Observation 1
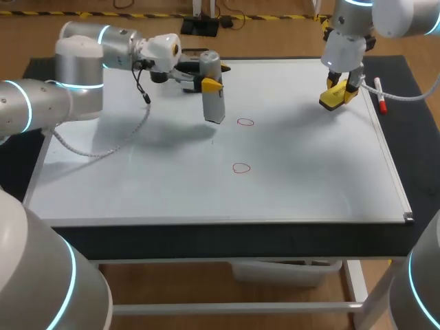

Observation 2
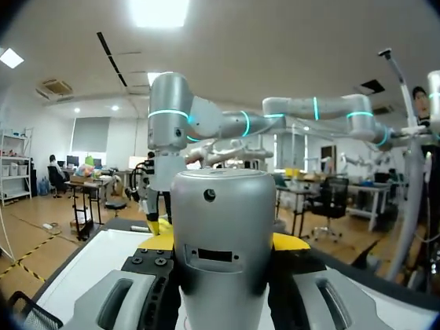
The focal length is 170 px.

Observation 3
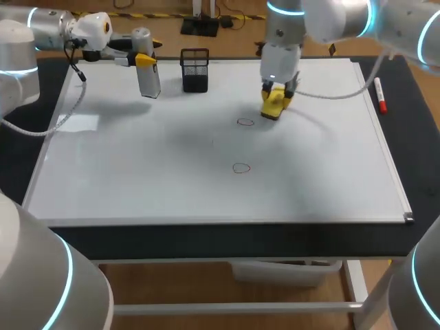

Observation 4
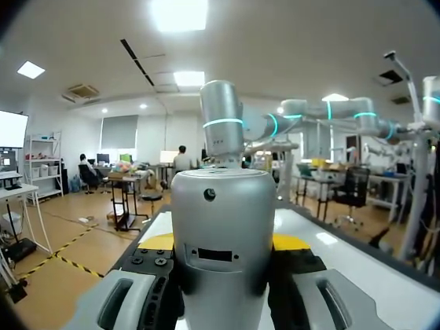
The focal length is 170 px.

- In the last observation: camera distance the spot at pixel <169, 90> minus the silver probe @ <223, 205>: 3.63 metres
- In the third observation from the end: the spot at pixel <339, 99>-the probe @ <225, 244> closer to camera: The probe @ <225, 244>
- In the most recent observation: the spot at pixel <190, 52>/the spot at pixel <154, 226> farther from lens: The spot at pixel <190, 52>
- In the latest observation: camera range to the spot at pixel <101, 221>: 2.06 metres
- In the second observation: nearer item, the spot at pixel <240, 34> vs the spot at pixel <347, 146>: The spot at pixel <240, 34>
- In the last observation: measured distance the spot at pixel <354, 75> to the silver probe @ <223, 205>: 3.72 metres
